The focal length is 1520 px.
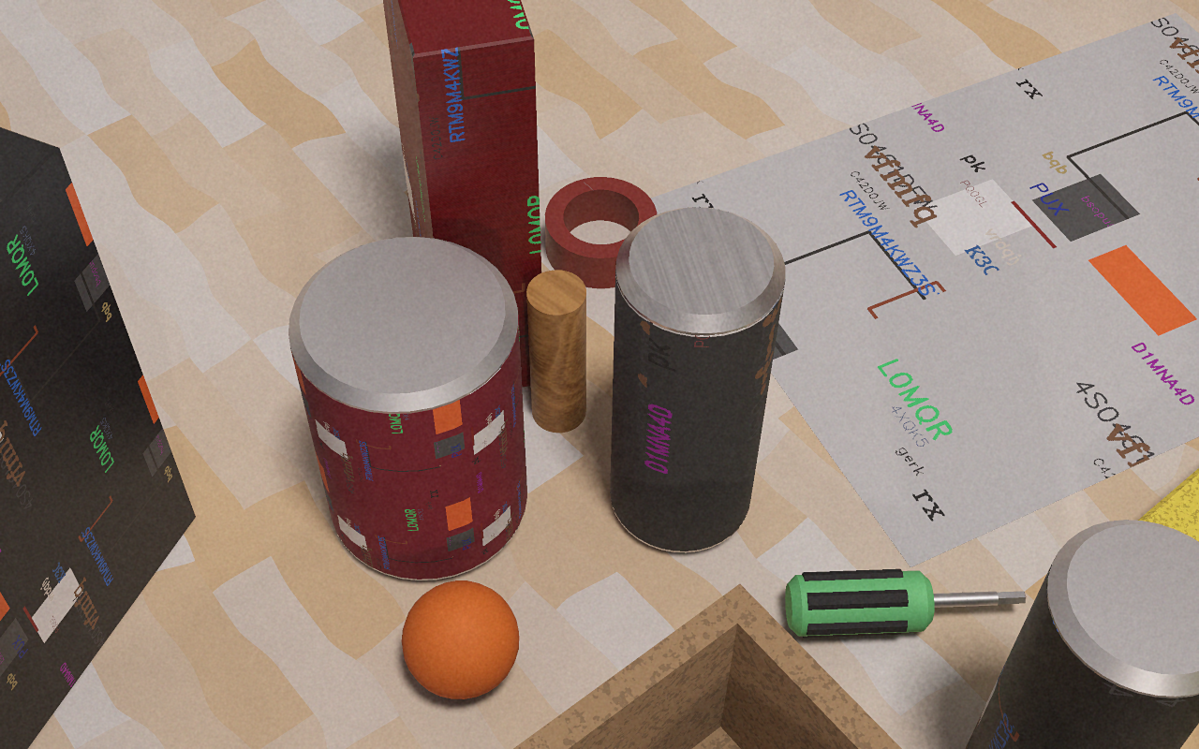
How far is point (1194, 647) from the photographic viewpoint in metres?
0.39

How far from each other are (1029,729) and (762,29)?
0.42 m

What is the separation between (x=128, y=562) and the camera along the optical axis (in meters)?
0.53

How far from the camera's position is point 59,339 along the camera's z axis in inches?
17.73

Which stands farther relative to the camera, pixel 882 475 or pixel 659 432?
pixel 882 475

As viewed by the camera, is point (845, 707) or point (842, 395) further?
point (842, 395)

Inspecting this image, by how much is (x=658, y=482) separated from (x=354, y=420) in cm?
11.1

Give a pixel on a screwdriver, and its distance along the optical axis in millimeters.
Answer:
(873, 602), 524 millimeters

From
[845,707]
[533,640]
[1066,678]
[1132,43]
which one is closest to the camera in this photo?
[1066,678]

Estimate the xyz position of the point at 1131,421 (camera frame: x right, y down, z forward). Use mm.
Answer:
(210, 19, 600)

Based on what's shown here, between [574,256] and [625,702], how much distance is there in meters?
0.24

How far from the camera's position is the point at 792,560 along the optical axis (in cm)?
56.0

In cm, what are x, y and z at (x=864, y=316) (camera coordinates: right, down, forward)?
(11.0, -2.4, 63.3)

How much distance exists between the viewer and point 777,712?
0.47 m

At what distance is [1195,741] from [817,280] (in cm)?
23.6

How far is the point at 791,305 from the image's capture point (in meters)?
0.64

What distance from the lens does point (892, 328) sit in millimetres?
629

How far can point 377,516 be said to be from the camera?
0.52 metres
